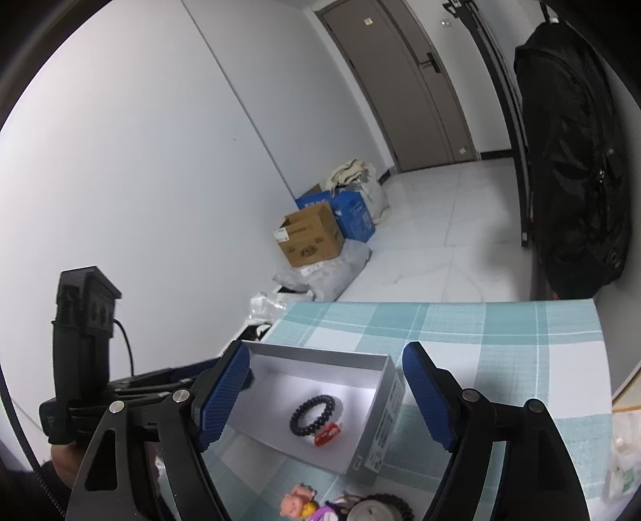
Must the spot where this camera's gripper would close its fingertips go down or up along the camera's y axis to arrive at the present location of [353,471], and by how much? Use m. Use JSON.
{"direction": "down", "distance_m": 0.083}

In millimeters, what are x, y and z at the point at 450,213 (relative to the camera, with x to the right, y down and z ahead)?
(705, -375, 1254)

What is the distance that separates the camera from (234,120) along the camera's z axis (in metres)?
0.991

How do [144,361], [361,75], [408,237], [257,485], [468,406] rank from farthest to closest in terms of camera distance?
[361,75], [408,237], [144,361], [257,485], [468,406]

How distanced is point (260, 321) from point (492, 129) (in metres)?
2.296

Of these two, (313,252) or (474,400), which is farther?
(313,252)

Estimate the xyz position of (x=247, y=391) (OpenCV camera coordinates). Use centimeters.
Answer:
(-9.8, 13.8, 27.1)

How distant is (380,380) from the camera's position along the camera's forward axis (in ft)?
0.522

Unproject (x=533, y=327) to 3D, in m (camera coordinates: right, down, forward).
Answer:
(0.204, 0.048, 0.177)

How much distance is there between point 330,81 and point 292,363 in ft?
7.244

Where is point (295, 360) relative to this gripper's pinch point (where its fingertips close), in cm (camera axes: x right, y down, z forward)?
(-3.4, 4.8, 11.6)

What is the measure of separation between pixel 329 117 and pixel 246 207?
3.570 ft

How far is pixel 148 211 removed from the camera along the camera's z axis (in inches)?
29.09

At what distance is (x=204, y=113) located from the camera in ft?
2.814

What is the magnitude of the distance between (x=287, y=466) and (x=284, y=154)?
140.7cm

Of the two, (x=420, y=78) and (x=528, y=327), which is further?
(x=420, y=78)

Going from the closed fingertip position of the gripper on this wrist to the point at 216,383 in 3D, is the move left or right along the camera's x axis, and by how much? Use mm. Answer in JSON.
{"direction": "left", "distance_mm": 41}

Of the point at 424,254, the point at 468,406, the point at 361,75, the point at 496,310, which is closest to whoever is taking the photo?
the point at 468,406

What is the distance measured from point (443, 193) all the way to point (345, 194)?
73.1 centimetres

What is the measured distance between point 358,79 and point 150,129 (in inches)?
76.64

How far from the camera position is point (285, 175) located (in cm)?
127.2

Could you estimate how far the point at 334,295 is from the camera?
3.501ft

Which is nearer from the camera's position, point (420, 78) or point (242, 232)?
point (242, 232)

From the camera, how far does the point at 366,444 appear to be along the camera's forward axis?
0.443 ft

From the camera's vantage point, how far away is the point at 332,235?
1110mm

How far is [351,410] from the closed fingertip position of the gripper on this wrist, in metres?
0.122

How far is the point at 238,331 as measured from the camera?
41.92 inches
